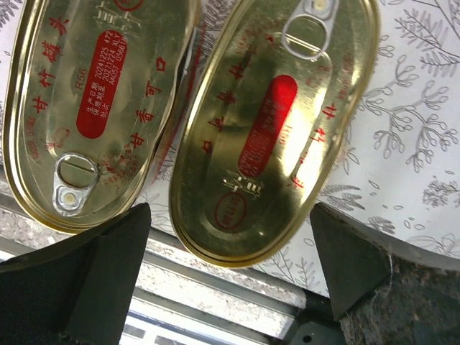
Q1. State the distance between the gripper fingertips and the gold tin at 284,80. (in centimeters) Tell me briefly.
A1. The gold tin at 284,80 is located 7 cm from the end effector's fingertips.

